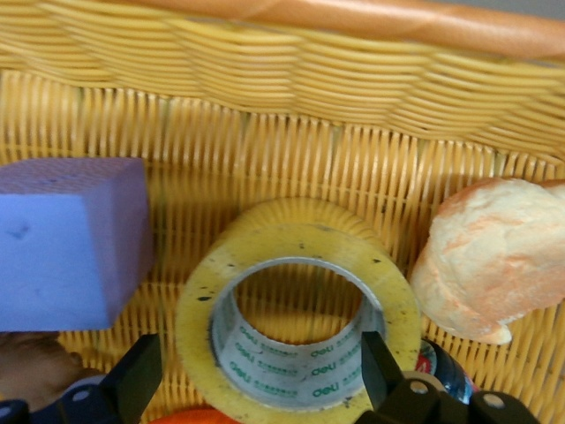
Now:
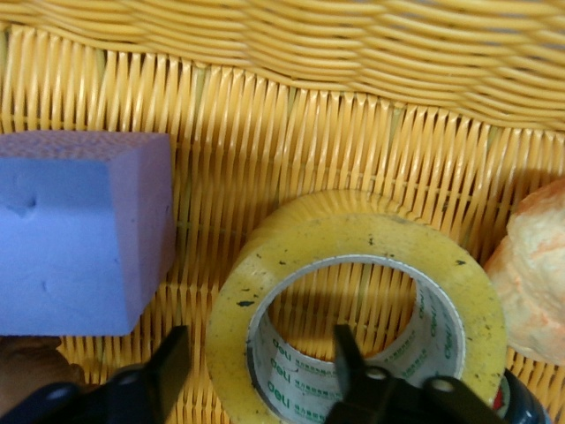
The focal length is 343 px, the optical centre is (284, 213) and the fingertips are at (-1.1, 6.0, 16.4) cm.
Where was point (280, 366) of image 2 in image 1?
[245, 349]
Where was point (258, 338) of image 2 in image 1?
[222, 326]
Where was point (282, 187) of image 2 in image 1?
[241, 196]
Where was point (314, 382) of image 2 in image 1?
[276, 361]
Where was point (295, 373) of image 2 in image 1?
[259, 354]
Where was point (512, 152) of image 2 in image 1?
[438, 160]
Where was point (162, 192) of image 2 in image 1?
[137, 208]
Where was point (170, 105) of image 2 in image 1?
[141, 131]
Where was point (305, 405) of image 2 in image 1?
[264, 380]
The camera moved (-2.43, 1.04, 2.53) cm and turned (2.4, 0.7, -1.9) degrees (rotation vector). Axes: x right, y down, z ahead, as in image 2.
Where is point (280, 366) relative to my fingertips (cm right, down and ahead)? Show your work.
In image 1: (245, 349)
Lens distortion: small
Corrected for the turn = (245, 349) rotated by (-2.4, -0.7, 1.9) degrees = (235, 365)
Parallax in x = 235 - 280 = -45 px
Pixels from centre = 235 - 284 = -49 px
Depth = (focal length * move right - pixels from centre * move ahead) / parallax = (343 * (-2.43) - (-49) * 2.53) / (-45) = (-833.49 - (-123.97)) / (-45) = -709.52 / (-45) = 15.8 cm
Right of the camera = (x - centre x) * depth / focal length = (280 - 284) * 15.8 / 343 = -0.2 cm
Down from the camera = (y - centre y) * depth / focal length = (366 - 213) * 15.8 / 343 = 7.0 cm
Offset = (right, down, depth) - fingertips = (-0.2, 7.0, 15.8) - (-1.1, 6.0, 16.4) = (0.9, 1.0, -0.6) cm
Between the fingers? maybe
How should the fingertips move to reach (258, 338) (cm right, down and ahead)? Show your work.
In image 1: (222, 326)
Lens distortion: small
Corrected for the turn = (222, 326) rotated by (-2.4, -0.7, 1.9) degrees = (213, 340)
Parallax in x = 213 - 258 = -45 px
Pixels from centre = 213 - 284 = -71 px
Depth = (focal length * move right - pixels from centre * move ahead) / parallax = (343 * (-2.43) - (-71) * 2.53) / (-45) = (-833.49 - (-179.63)) / (-45) = -653.86 / (-45) = 14.5 cm
Right of the camera = (x - centre x) * depth / focal length = (258 - 284) * 14.5 / 343 = -1.1 cm
Down from the camera = (y - centre y) * depth / focal length = (338 - 213) * 14.5 / 343 = 5.3 cm
Offset = (right, down, depth) - fingertips = (-1.1, 5.3, 14.5) - (-1.1, 6.0, 16.4) = (0.0, -0.7, -1.9) cm
Between the fingers? yes
